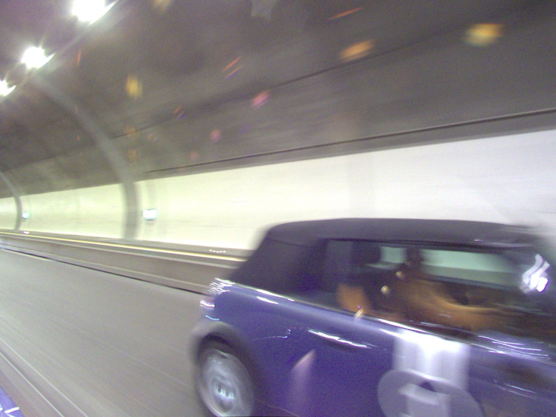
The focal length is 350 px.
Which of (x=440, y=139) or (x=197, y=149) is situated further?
(x=197, y=149)

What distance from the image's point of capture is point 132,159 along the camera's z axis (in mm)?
16550

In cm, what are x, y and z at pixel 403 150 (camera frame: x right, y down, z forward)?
(325, -145, 921)

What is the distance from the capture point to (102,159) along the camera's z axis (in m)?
18.2

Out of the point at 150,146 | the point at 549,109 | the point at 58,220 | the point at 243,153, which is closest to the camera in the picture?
the point at 549,109

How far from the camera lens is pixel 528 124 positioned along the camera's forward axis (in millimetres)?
7592

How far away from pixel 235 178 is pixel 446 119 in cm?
735

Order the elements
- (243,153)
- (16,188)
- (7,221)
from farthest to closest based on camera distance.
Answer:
(7,221) > (16,188) > (243,153)

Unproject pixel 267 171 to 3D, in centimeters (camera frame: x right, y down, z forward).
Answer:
(-36, -126, 1206)

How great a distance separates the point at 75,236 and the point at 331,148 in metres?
19.2

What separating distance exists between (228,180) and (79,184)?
523 inches

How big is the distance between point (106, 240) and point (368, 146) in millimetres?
14513

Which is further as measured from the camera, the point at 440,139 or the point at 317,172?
the point at 317,172

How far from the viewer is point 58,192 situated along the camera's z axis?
943 inches

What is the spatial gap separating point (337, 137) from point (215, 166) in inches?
215

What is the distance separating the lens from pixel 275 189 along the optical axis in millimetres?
12018

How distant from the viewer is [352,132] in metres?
9.83

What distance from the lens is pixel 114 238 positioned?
1876 cm

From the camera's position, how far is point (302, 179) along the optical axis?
37.0ft

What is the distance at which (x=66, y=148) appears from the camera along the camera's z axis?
19.4m

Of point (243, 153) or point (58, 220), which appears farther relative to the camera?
point (58, 220)

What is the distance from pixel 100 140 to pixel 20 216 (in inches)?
777

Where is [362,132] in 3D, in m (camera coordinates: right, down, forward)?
(2.32, -2.01, 9.64)
